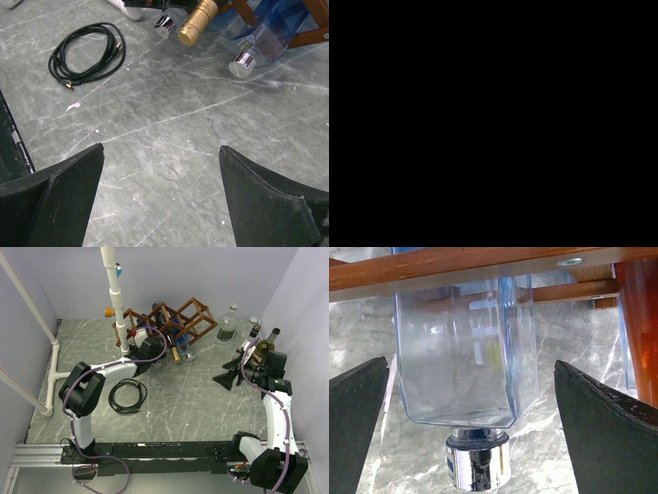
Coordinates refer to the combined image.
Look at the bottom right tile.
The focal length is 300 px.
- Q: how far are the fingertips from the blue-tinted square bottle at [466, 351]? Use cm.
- Roughly 1.2 cm
